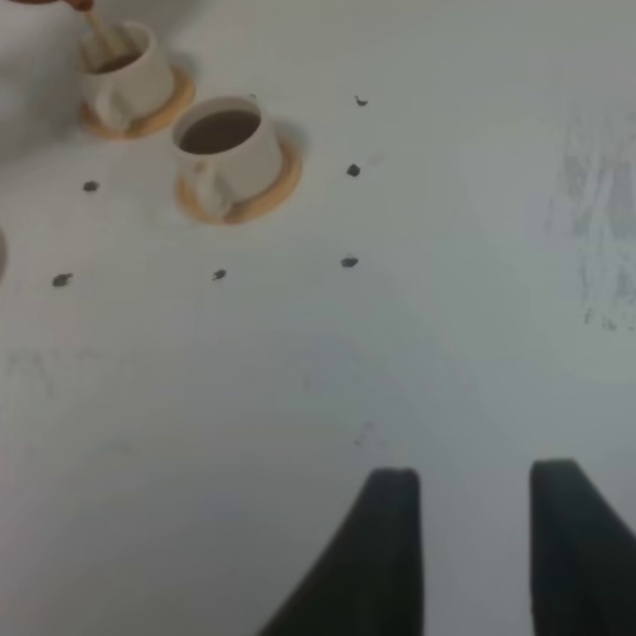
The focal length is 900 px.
> Please estimate how far the handle @ (215, 201) lies ahead of the gripper tips along its pointing axis. Tell me briefly.
Roughly 380 mm.
> Should the end effector go left or right so it's aligned with the handle @ (215, 201)? Tell me briefly.
Left, I think.
